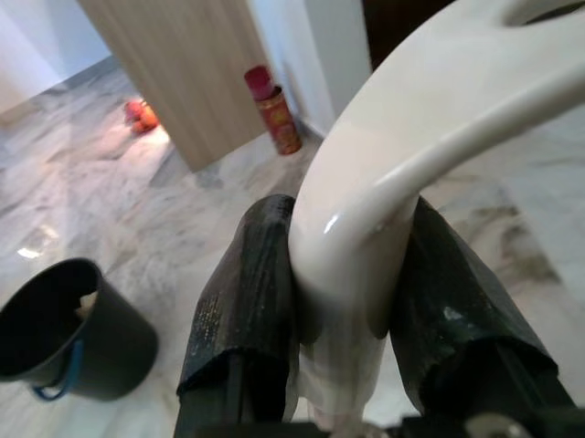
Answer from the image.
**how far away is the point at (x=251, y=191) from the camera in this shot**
128.7 cm

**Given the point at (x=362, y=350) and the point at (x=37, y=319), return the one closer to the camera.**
The point at (x=362, y=350)

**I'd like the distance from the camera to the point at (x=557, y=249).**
84.8 cm

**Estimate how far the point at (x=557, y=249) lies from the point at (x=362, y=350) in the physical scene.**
97.2 cm

